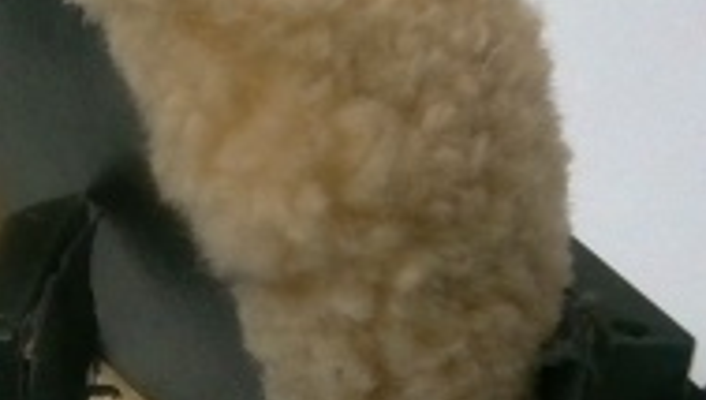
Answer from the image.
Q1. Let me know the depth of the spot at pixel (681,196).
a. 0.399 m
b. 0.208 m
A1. b

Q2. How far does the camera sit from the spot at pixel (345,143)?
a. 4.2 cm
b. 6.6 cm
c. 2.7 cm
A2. b

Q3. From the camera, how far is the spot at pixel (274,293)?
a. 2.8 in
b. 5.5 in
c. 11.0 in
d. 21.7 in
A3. a

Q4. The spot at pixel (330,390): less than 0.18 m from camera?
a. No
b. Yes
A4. b

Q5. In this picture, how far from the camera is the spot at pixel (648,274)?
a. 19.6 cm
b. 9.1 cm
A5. a

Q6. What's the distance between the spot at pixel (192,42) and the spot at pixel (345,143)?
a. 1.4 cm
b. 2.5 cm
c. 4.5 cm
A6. a

